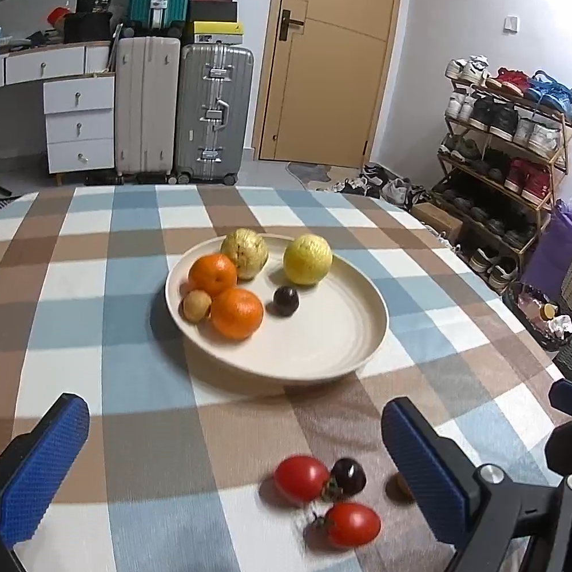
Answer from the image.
open gripper how much for the smooth yellow fruit seen at (308, 255) in cm? A rough figure will do.
~5 cm
Need the farther of the dark round fruit seen at (346, 475) and the cream plate seen at (340, 322) from the camera.
The cream plate
Need depth of the smooth yellow fruit seen at (308, 255) from the camera. Use cm. A rough figure will do.
~33 cm
